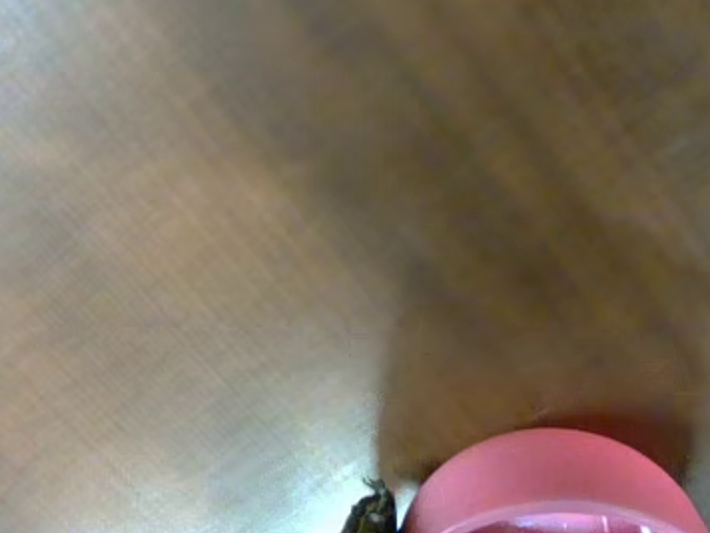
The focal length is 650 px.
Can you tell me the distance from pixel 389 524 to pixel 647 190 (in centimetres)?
5.3

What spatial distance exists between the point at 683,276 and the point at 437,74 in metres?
0.040

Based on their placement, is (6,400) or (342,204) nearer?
(342,204)

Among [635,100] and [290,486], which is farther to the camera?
[290,486]

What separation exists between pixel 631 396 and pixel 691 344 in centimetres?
1.1

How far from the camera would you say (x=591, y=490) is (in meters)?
0.079

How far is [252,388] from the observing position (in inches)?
3.80

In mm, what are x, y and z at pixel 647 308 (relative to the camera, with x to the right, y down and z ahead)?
(38, 5, 81)

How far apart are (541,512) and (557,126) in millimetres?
47

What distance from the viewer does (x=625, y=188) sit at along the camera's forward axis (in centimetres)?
7.7

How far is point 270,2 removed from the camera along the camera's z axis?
0.256 ft

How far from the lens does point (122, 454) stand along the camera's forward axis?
4.13 inches

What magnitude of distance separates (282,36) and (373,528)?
0.199 feet

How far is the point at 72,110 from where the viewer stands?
0.285ft

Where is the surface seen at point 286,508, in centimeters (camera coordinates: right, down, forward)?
(-1.1, 3.9, 10.3)

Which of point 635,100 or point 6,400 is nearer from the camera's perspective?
point 635,100

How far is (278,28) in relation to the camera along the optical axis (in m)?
0.079

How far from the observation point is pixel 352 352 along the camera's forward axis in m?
0.091

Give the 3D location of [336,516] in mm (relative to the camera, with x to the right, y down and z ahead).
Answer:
(-3, 40, 102)

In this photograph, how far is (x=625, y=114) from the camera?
7.4 centimetres

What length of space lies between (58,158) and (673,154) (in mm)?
78
